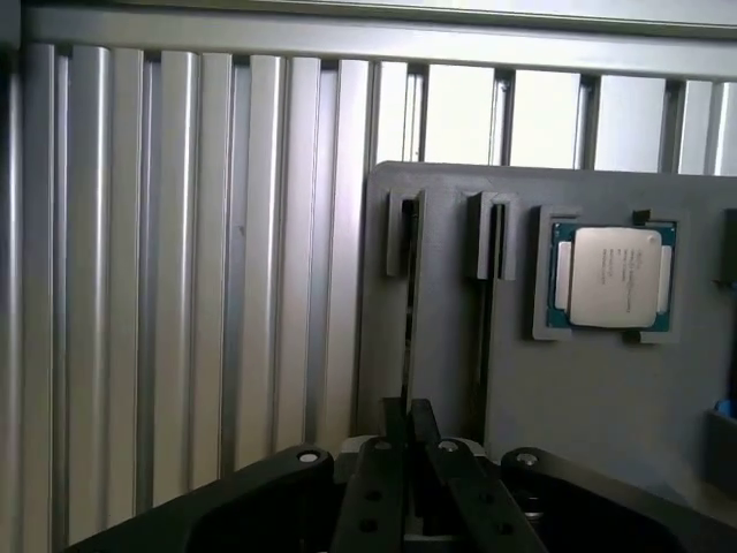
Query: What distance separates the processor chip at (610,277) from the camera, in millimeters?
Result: Around 189 mm.
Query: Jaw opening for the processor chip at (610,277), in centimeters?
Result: Around 5.1 cm.
